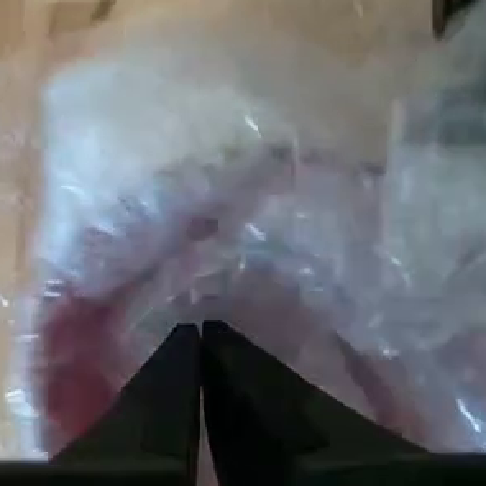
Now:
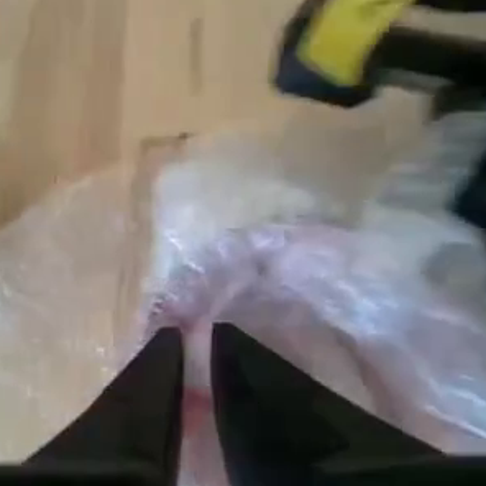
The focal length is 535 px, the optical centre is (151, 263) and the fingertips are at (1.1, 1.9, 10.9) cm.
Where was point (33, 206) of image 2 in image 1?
out of view
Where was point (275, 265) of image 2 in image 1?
[231, 222]
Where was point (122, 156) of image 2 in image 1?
[25, 32]
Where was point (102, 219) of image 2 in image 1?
out of view
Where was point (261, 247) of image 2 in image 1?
[211, 196]
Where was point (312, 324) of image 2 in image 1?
[293, 312]
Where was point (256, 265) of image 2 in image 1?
[202, 222]
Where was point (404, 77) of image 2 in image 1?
out of view
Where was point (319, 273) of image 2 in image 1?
[303, 241]
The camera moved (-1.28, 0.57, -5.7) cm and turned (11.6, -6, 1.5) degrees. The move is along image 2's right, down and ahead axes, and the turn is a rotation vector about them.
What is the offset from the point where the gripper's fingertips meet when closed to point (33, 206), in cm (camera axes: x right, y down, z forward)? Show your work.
Match in image 1: out of view, so can't triangulate
Estimated depth ≈ 30.2 cm
Right of the camera = (x − centre x) × depth / focal length = (33 − 151) × 30.2 / 535 = -6.7 cm
Down from the camera = (y − centre y) × depth / focal length = (206 − 263) × 30.2 / 535 = -3.2 cm
From the fingertips = (right, down, depth) − fingertips = (-6.7, -3.2, 30.2) − (1.1, 1.9, 10.9) = (-7.8, -5.1, 19.3) cm
Between the fingers? no
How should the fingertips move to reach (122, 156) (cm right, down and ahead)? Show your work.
Match in image 1: (25, 32)
Lens distortion: small
Corrected for the turn = (25, 32) rotated by (-11.6, 6, -1.5) degrees = (85, 157)
Disparity in x = 85 − 122 = -37 px
Pixels from centre = 85 − 151 = -66 px
Depth = (focal length × move right − pixels from centre × move ahead) / disparity = (535 × (-1.28) − (-66) × (-5.7)) / (-37) = (-684.8 − 376.2) / (-37) = -1061 / (-37) = 28.7 cm
Right of the camera = (x − centre x) × depth / focal length = (122 − 151) × 28.7 / 535 = -1.6 cm
Down from the camera = (y − centre y) × depth / focal length = (156 − 263) × 28.7 / 535 = -5.7 cm
From the fingertips = (right, down, depth) − fingertips = (-1.6, -5.7, 28.7) − (1.1, 1.9, 10.9) = (-2.7, -7.6, 17.8) cm
Between the fingers? no
